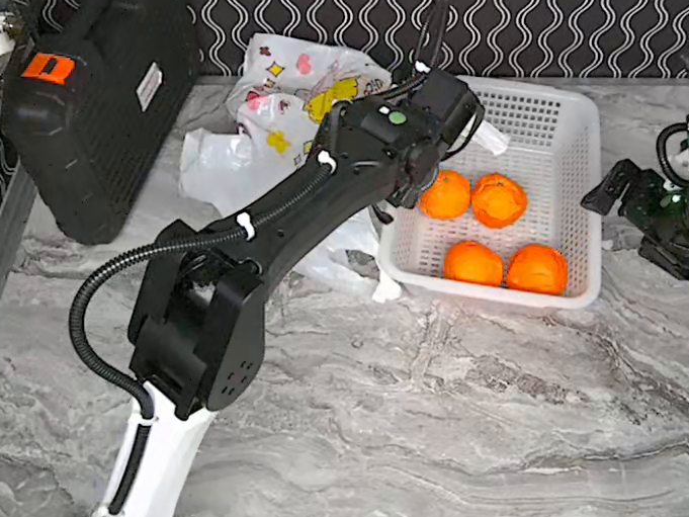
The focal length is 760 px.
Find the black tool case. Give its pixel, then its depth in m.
(92, 113), 0.898 m
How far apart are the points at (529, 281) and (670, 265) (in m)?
0.172
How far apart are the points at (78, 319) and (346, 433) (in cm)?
45.8
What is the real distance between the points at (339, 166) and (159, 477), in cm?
28.8
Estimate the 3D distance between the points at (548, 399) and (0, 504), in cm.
63.2
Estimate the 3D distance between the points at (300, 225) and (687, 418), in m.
0.581
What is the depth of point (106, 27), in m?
0.951
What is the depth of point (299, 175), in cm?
61.9
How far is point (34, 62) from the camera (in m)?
0.861
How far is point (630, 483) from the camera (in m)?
0.843
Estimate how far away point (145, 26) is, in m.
0.983
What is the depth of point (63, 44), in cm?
89.0
